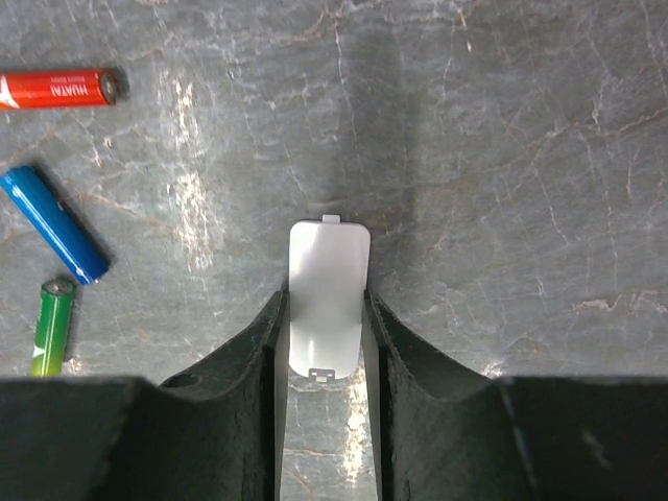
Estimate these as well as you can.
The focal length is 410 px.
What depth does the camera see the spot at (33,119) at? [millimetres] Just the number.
128

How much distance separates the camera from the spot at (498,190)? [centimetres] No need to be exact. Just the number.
13

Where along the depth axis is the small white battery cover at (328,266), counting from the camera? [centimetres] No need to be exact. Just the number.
14

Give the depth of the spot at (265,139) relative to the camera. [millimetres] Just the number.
129

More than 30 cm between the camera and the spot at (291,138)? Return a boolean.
false

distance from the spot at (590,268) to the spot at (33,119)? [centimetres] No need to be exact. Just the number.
19

